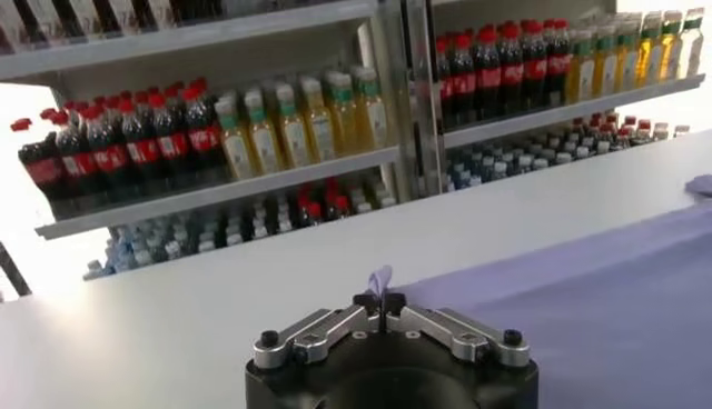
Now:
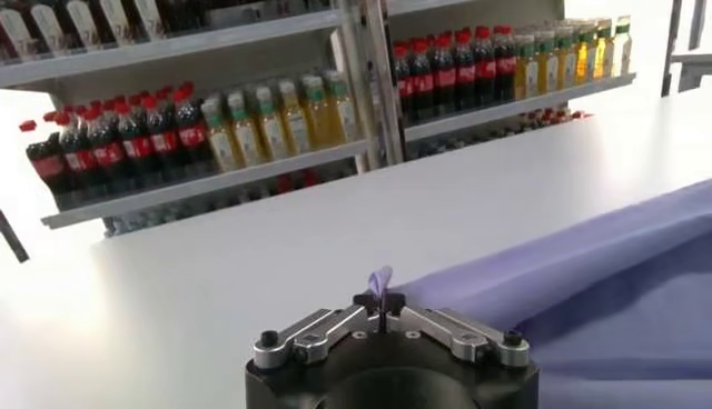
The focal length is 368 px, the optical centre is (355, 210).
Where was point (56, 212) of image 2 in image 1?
[52, 222]
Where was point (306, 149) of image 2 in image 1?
[331, 156]
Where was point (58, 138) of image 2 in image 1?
[55, 139]
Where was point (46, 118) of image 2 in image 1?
[42, 116]
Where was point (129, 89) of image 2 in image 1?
[136, 84]
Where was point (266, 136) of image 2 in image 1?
[287, 140]
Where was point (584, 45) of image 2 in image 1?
[648, 42]
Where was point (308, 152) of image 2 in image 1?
[333, 159]
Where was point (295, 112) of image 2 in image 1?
[319, 114]
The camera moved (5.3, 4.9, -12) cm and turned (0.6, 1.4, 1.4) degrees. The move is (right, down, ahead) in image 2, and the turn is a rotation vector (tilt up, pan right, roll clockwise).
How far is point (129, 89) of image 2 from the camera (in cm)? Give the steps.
Match in image 1: (136, 84)
Lens distortion: small
Corrected for the turn = (136, 84) rotated by (-0.6, -1.4, -1.4) degrees = (121, 92)
Parallax in x = 121 - 129 = -8 px, too small to triangulate
Estimated depth ≈ 120.1 cm
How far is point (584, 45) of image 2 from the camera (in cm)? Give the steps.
Match in image 1: (648, 42)
Lens distortion: small
Corrected for the turn = (648, 42) rotated by (-0.6, -1.4, -1.4) degrees = (628, 43)
Parallax in x = 628 - 584 = 44 px
Pixels from centre = 628 - 355 = 273 px
Depth = (focal length * move right - pixels from centre * move ahead) / parallax = (368 * 5.3 - 273 * (-12)) / 44 = (1950.4 - (-3276)) / 44 = 5226.4 / 44 = 118.8 cm
